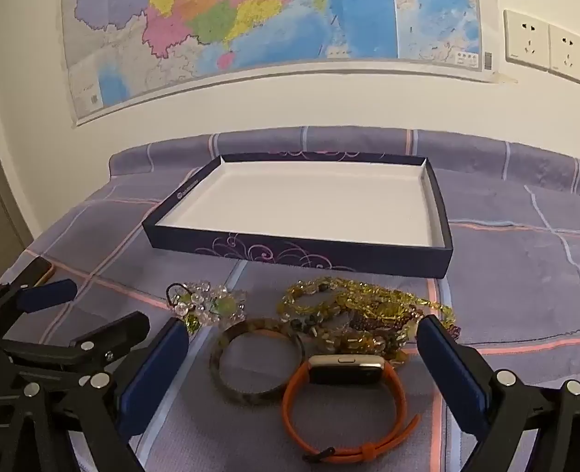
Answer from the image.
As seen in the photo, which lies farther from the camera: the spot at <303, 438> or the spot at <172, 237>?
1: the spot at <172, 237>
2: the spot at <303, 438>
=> 1: the spot at <172, 237>
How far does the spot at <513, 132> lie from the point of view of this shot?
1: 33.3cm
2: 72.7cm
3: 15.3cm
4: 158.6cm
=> 1: 33.3cm
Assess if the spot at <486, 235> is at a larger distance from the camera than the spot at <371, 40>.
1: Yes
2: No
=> 2: No
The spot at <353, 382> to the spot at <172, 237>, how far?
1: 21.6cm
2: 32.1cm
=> 1: 21.6cm
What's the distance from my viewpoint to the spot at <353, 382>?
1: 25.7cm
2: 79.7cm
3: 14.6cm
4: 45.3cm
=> 3: 14.6cm
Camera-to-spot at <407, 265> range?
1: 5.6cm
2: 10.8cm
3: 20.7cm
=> 3: 20.7cm
